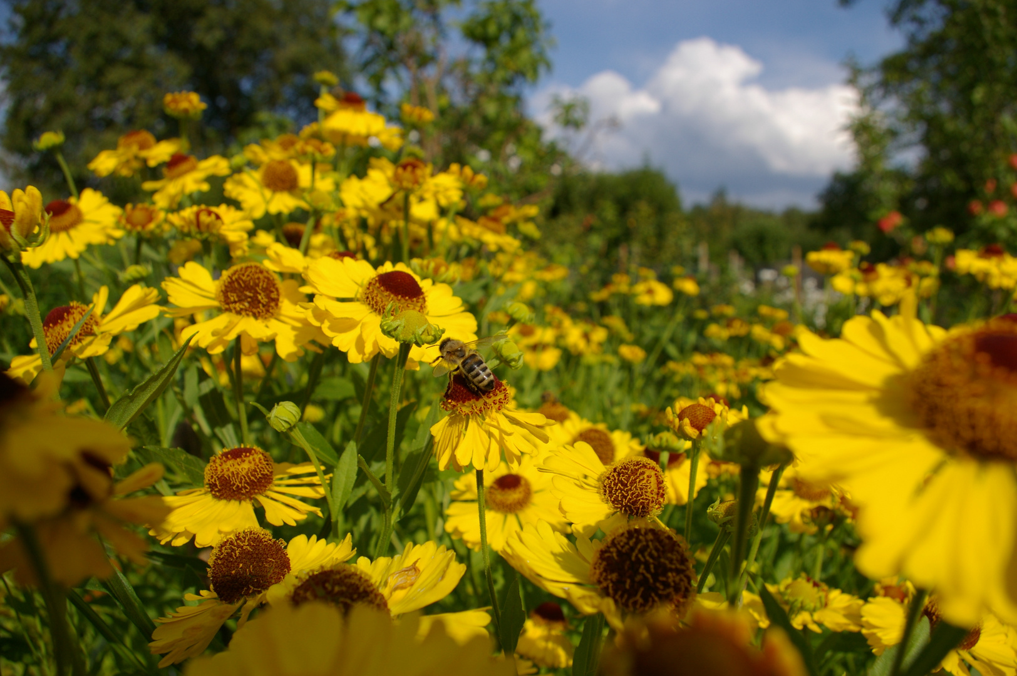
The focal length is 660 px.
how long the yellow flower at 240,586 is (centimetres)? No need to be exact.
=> Around 5 cm
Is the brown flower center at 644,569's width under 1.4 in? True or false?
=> True
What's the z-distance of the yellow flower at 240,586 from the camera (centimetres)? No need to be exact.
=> Around 15 cm
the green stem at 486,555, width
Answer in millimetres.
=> Around 2 mm
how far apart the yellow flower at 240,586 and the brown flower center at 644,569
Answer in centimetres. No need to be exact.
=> Around 9 cm
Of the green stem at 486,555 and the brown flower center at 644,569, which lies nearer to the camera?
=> The brown flower center
